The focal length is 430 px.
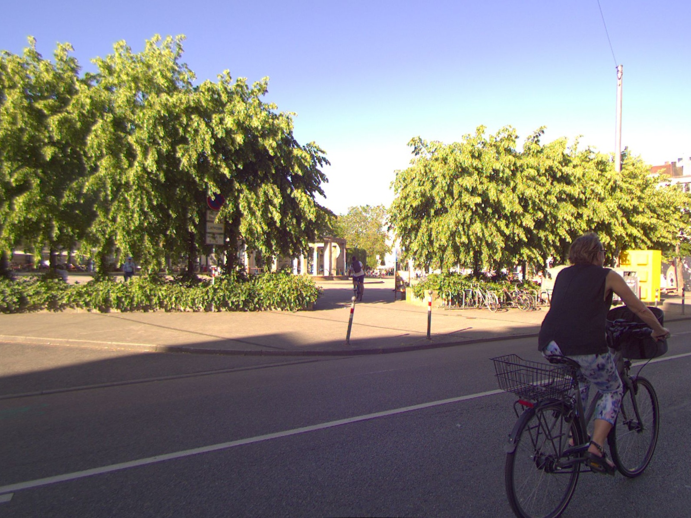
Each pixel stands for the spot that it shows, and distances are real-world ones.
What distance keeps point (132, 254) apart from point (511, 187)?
44.1 feet

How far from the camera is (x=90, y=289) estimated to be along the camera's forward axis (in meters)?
13.0

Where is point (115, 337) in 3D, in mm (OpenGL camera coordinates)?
(-4575, -1508, -8767)

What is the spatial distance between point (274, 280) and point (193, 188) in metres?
3.79

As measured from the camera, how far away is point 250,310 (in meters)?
13.5

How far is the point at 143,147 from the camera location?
11.9 m

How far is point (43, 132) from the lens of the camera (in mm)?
12216

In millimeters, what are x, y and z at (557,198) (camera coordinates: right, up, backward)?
(8941, 2440, -17421)

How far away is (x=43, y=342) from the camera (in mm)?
8697

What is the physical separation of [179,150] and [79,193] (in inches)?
118

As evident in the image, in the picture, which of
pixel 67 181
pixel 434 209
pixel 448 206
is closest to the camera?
pixel 67 181

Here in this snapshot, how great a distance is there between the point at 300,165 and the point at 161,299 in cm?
595

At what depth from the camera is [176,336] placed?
29.1 ft

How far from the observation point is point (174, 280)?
14.2m

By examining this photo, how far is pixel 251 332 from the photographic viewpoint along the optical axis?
9.58 metres

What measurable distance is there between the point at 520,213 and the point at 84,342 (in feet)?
45.9

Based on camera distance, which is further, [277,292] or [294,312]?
[277,292]

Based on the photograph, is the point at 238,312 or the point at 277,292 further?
the point at 277,292

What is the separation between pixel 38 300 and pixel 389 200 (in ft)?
41.7

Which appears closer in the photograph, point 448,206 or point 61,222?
point 61,222

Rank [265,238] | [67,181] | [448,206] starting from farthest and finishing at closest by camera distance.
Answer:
[448,206], [265,238], [67,181]

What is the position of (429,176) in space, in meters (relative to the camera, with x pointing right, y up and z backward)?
(3.32, 3.10, -16.46)

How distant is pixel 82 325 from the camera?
1020 centimetres
